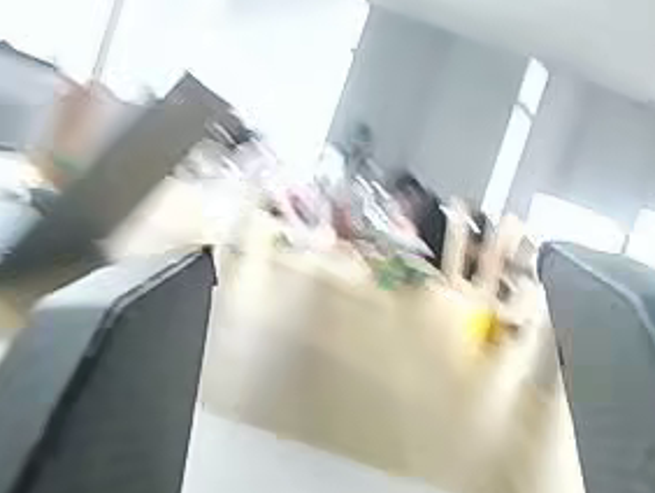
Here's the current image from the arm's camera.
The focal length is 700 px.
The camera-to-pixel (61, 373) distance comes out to 65 millimeters.
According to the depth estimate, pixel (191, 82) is 721 millimeters from the camera.
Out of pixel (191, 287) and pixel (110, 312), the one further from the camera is pixel (191, 287).
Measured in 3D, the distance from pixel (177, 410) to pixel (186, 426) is 5 millimeters.
